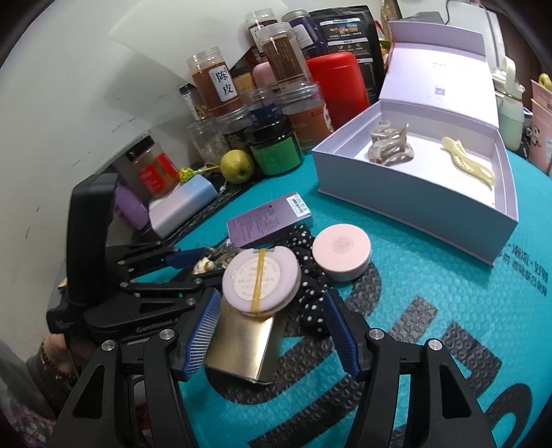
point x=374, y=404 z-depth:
4 centimeters
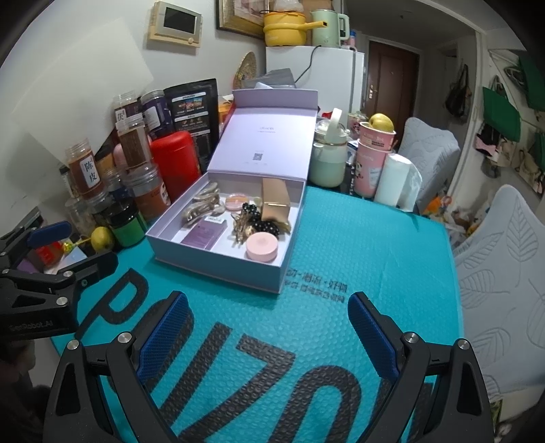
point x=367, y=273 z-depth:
30 centimeters
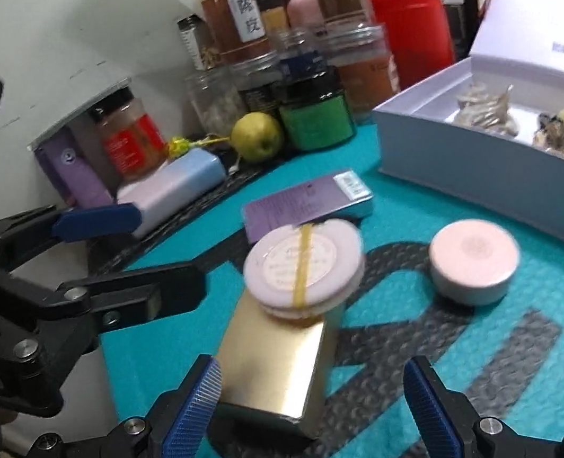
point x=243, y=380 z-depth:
12 centimeters
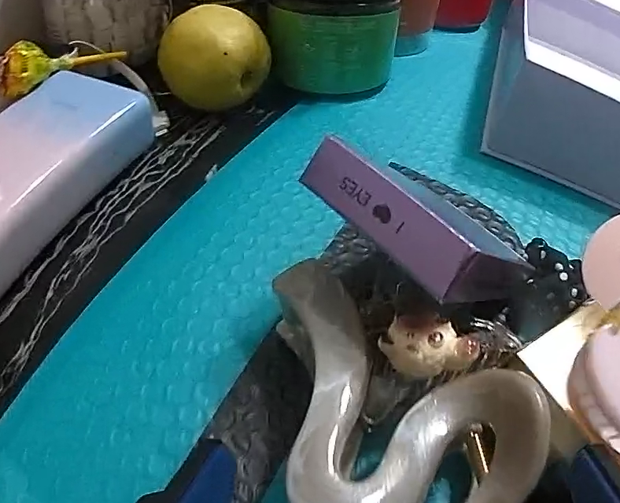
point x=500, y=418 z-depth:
10 centimeters
